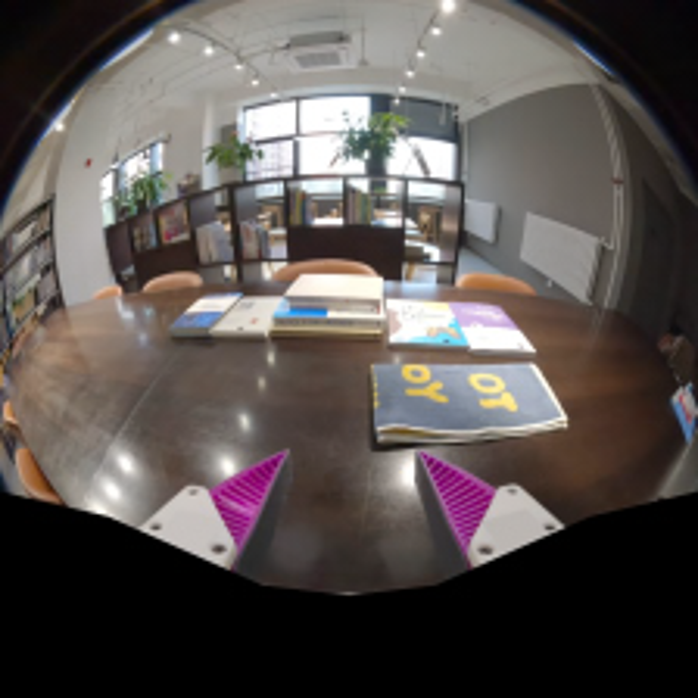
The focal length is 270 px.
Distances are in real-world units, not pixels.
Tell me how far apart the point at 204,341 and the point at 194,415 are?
261 millimetres

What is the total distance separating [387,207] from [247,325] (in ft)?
17.046

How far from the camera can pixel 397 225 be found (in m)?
1.514

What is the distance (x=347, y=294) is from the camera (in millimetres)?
611

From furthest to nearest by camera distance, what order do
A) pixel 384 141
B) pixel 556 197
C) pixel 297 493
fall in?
pixel 556 197 > pixel 384 141 > pixel 297 493

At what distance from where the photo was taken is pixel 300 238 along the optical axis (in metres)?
1.610

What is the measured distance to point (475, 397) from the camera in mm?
436

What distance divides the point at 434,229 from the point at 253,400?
4457 millimetres

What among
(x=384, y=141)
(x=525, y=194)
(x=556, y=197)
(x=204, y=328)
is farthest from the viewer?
(x=525, y=194)

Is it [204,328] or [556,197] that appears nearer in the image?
[204,328]

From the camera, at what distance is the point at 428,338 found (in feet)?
1.934

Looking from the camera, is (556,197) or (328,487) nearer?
(328,487)

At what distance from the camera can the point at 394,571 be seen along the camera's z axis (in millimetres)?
216

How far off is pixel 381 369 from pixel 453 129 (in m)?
6.298

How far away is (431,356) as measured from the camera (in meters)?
0.555

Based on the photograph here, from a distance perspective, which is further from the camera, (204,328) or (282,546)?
(204,328)

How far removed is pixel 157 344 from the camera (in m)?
0.603

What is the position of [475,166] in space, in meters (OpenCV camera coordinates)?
(2.442, -3.528, 3.983)

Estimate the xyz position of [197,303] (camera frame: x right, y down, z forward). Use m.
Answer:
(-0.469, -0.137, 0.744)

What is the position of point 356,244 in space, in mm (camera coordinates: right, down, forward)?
(45, -639, 1600)

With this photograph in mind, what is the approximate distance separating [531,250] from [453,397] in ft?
11.067

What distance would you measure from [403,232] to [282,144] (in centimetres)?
521.9

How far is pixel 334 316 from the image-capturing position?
60.7 cm
